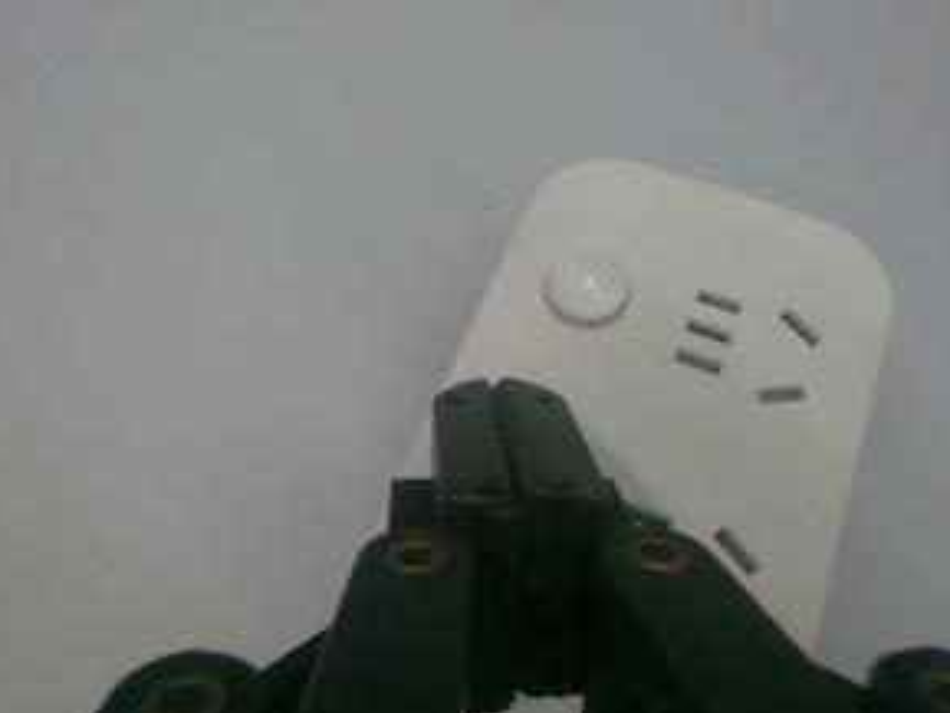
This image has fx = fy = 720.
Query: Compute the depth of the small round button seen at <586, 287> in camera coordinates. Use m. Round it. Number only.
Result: 0.13
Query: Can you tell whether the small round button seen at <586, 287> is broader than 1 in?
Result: No
